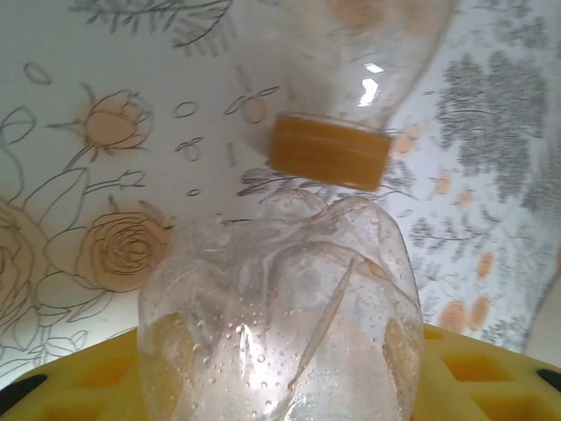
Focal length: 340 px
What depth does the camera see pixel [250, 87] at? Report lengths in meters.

0.12

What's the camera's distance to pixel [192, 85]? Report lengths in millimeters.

111

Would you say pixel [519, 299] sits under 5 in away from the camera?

No

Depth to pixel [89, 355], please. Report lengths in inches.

3

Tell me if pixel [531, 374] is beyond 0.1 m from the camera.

No

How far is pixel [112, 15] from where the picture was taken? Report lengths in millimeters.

96

